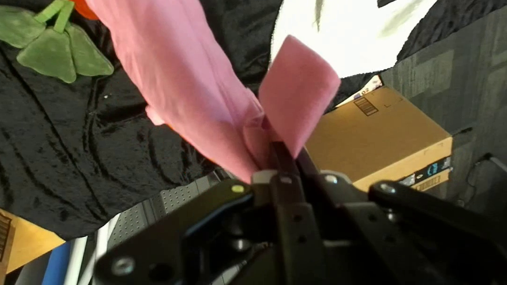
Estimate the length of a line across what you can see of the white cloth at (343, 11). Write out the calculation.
Actual size ≈ 20.9 cm
Edge pixels: (279, 11), (427, 11)
Size in the image = 427 − 279 = 148 px
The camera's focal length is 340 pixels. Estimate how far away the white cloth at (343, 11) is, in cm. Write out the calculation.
Distance from the camera = focal length × actual size ÷ size in the image = 340 × 20.9 ÷ 148 = 48.0 cm
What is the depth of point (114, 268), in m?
0.08
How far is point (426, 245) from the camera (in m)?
0.11
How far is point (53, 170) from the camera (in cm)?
52.5
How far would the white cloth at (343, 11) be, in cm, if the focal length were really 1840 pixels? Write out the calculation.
Distance from the camera = focal length × actual size ÷ size in the image = 1840 × 20.9 ÷ 148 = 259.8 cm
